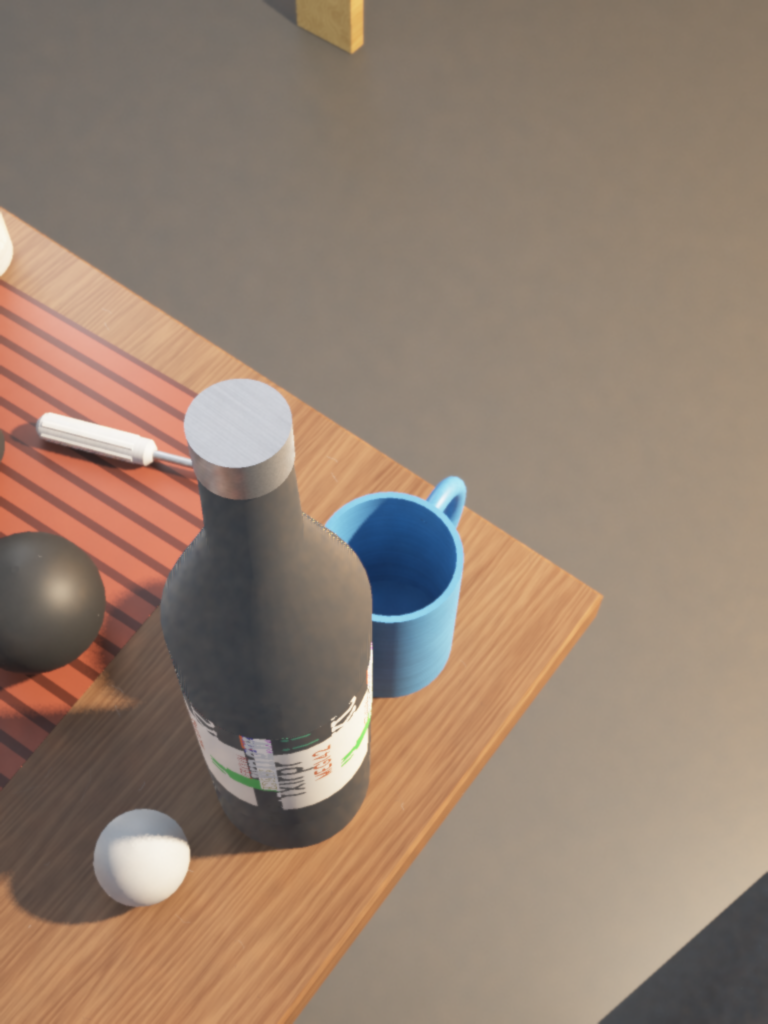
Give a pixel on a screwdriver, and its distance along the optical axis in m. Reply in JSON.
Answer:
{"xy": [103, 441], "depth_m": 0.680}

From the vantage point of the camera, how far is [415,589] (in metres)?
0.649

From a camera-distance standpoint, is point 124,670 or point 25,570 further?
point 124,670

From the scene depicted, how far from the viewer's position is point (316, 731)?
0.458m

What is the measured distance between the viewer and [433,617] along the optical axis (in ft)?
1.822

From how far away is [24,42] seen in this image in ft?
7.416

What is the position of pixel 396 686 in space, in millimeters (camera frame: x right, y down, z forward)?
(6, 87, 609)

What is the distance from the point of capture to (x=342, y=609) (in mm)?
420

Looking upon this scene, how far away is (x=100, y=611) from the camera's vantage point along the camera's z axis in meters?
0.602

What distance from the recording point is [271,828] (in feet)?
1.822

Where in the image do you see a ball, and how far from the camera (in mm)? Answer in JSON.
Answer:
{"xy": [46, 602], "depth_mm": 575}

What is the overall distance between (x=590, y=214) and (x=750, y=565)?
2.250ft

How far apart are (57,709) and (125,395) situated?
0.194 metres

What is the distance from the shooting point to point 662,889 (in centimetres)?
150.1

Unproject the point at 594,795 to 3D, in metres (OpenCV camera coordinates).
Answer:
(0.267, 0.360, 1.559)

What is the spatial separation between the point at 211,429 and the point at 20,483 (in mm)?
375

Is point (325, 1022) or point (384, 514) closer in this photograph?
point (384, 514)

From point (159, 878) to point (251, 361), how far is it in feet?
4.649

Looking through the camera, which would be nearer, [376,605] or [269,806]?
[269,806]
